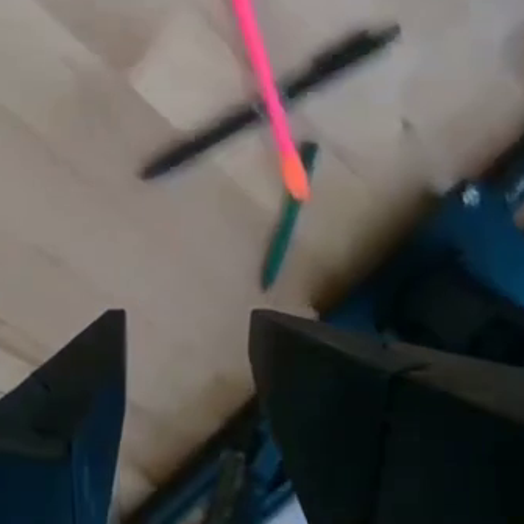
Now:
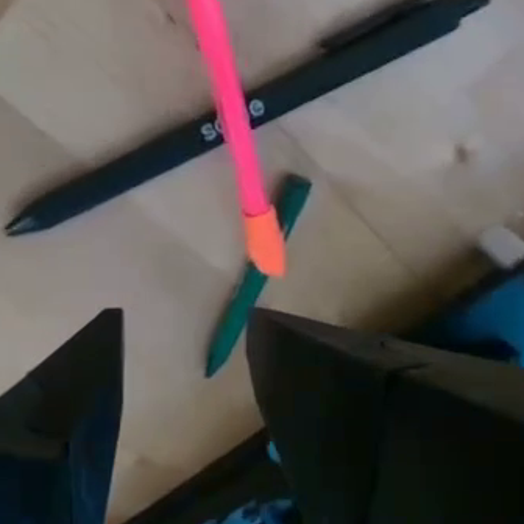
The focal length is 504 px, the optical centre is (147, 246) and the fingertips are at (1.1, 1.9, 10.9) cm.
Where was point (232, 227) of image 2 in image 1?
[274, 176]
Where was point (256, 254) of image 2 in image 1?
[291, 185]
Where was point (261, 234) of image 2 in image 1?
[293, 170]
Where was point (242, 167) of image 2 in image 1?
[281, 130]
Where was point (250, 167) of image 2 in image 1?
[285, 129]
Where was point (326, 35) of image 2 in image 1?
[315, 57]
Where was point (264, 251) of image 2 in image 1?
[295, 182]
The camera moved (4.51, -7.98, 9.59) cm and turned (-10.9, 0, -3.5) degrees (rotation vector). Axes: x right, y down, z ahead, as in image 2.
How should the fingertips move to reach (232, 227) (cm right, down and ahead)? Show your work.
Match in image 1: (274, 176)
Lens distortion: small
With the camera's turn undone = (274, 176) rotated by (10.9, 0, 3.5) degrees = (287, 83)
Shift in y = 83 - 227 = -144 px
Pixels from centre = 83 - 246 = -163 px
Depth = (focal length * move down - pixels from centre * move ahead) / shift = (504 * (-7.98) - (-163) * 9.59) / (-144) = (-4021.92 - (-1563.17)) / (-144) = -2458.75 / (-144) = 17.1 cm
Right of the camera = (x - centre x) * depth / focal length = (232 - 147) * 17.1 / 504 = 2.9 cm
Down from the camera = (y - centre y) * depth / focal length = (227 - 246) * 17.1 / 504 = -0.6 cm
Offset = (right, down, depth) - fingertips = (2.9, -0.6, 17.1) - (1.1, 1.9, 10.9) = (1.8, -2.5, 6.2) cm
Between the fingers? no
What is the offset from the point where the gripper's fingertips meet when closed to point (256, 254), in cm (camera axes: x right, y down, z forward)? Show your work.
Match in image 1: (291, 185)
Lens distortion: small
With the camera's turn undone = (291, 185) rotated by (10.9, 0, 3.5) degrees = (303, 94)
Shift in y = 94 - 254 = -160 px
Pixels from centre = 94 - 246 = -152 px
Depth = (focal length * move down - pixels from centre * move ahead) / shift = (504 * (-7.98) - (-152) * 9.59) / (-160) = (-4021.92 - (-1457.68)) / (-160) = -2564.24 / (-160) = 16.0 cm
Right of the camera = (x - centre x) * depth / focal length = (256 - 147) * 16.0 / 504 = 3.5 cm
Down from the camera = (y - centre y) * depth / focal length = (254 - 246) * 16.0 / 504 = 0.3 cm
Offset = (right, down, depth) - fingertips = (3.5, 0.3, 16.0) - (1.1, 1.9, 10.9) = (2.4, -1.6, 5.1) cm
Between the fingers? no
